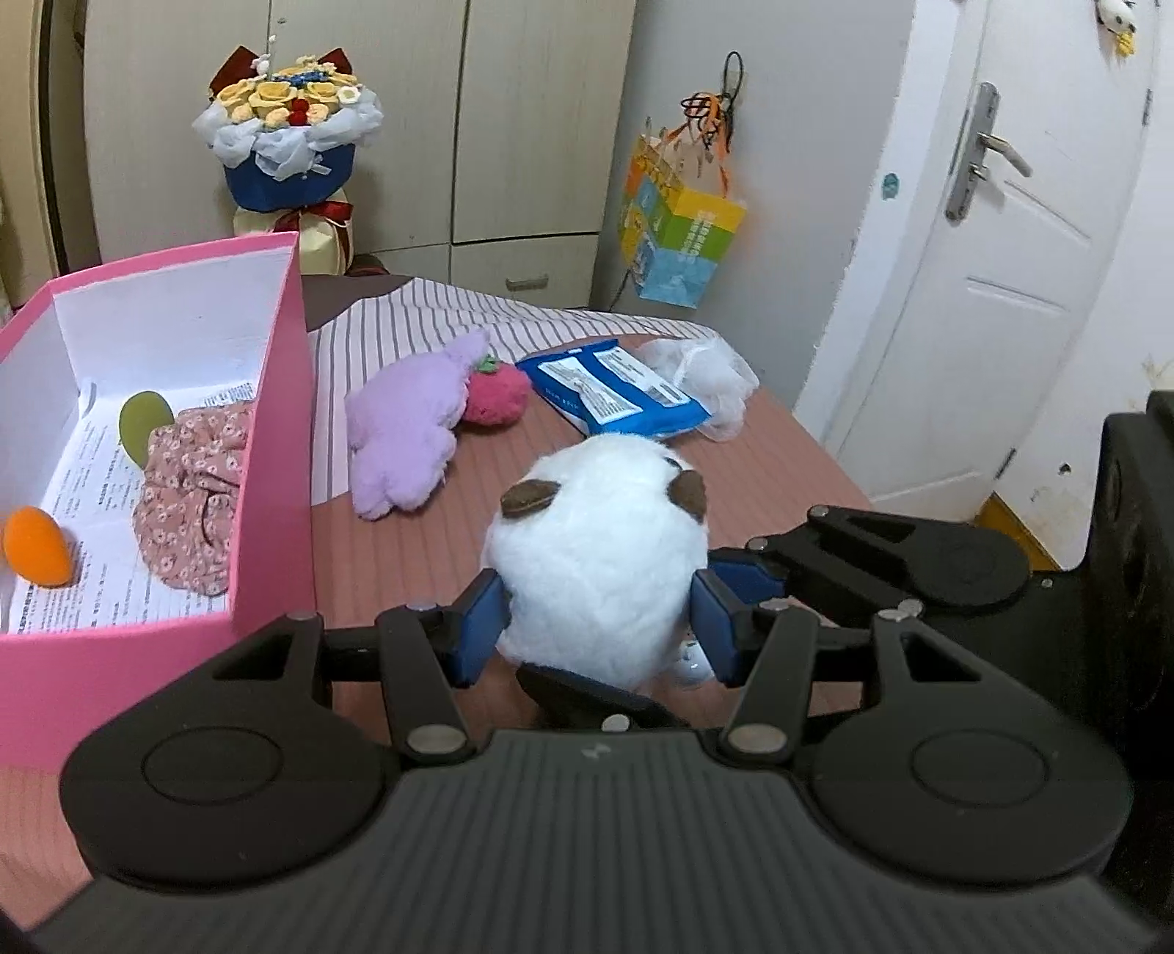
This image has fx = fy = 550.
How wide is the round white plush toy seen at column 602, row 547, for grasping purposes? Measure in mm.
around 61 mm
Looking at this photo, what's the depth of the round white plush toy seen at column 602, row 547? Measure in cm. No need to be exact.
around 15 cm
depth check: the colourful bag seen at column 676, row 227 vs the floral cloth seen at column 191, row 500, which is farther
the colourful bag
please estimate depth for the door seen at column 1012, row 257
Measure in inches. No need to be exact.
around 28 in
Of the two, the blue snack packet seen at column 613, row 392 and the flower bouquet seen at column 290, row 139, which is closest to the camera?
the blue snack packet
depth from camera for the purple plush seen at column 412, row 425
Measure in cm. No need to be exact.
around 28 cm
